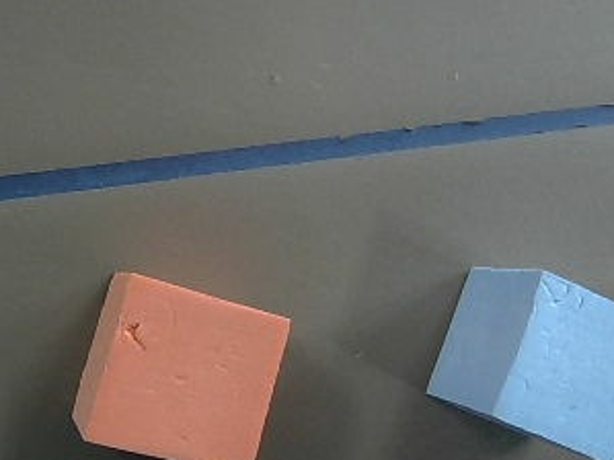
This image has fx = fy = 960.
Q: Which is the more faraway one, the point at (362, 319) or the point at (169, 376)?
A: The point at (362, 319).
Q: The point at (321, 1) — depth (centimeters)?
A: 42.3 cm.
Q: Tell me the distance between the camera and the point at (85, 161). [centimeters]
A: 38.7 cm.
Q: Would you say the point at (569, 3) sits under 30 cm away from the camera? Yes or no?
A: No.
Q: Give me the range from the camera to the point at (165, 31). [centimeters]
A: 39.9 cm.
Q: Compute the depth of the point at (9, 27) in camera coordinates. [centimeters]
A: 37.8 cm.
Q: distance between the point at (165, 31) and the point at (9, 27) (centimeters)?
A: 6.4 cm.
